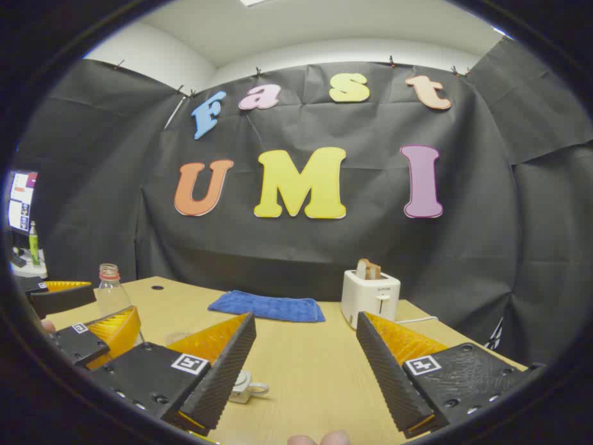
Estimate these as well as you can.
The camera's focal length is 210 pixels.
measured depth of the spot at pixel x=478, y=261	51.0 centimetres
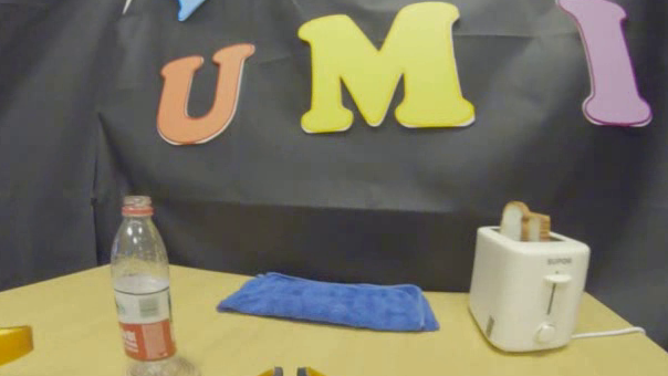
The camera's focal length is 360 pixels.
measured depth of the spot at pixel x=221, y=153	80.5 centimetres
